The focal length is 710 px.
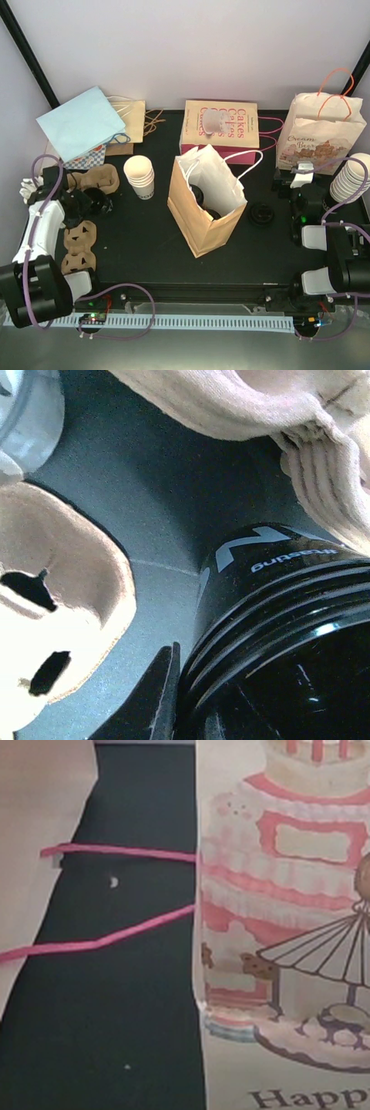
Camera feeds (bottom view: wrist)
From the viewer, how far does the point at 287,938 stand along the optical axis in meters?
0.18

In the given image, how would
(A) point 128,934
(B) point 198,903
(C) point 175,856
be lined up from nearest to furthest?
(B) point 198,903 < (A) point 128,934 < (C) point 175,856

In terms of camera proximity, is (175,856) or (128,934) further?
(175,856)

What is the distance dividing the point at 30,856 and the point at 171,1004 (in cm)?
8.9

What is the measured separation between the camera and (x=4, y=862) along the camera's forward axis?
0.28 meters

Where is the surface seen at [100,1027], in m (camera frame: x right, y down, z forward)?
(-0.032, 0.039, 0.279)

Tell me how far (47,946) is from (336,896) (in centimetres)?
16.2

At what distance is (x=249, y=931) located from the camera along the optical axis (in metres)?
0.18

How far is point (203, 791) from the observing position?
15.7cm

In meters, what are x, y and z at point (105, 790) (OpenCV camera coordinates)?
(-0.045, -0.079, 0.417)

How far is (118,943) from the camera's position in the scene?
0.32 meters

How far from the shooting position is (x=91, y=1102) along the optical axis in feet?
0.83

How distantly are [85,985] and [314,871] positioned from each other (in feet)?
0.51

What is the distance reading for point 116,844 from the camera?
1.221 ft

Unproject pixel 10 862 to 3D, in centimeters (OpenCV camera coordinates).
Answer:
(-6.8, -2.5, 28.3)

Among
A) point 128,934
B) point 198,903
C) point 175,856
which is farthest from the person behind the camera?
point 175,856

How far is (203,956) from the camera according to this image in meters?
0.19

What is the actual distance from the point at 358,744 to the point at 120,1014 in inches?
6.73

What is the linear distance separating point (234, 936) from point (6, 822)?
127mm

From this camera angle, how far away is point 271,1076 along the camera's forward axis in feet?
0.71

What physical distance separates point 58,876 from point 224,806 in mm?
206
